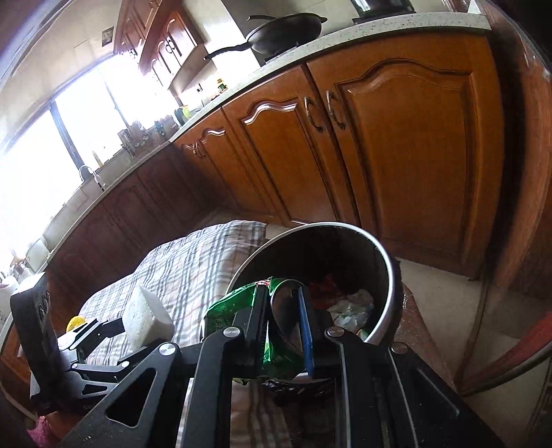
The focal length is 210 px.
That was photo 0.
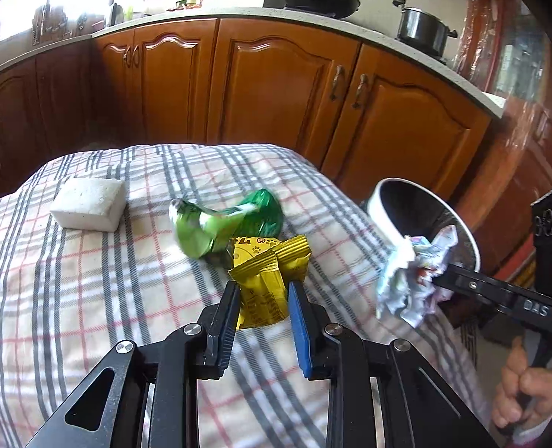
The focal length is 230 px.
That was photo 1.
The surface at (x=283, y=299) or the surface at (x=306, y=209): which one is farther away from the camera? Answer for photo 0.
the surface at (x=306, y=209)
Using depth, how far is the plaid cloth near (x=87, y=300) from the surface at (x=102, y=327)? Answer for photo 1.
Estimated: 2.8 cm.
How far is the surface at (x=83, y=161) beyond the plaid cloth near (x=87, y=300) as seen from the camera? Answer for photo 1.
Around 20.9 cm deeper.
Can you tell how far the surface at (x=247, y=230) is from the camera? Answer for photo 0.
Depth: 42.7 cm.
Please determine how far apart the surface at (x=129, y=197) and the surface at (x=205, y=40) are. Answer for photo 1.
Somewhere around 70.4 cm.
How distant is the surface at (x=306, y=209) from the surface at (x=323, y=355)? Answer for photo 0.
They're about 83.5 cm apart.
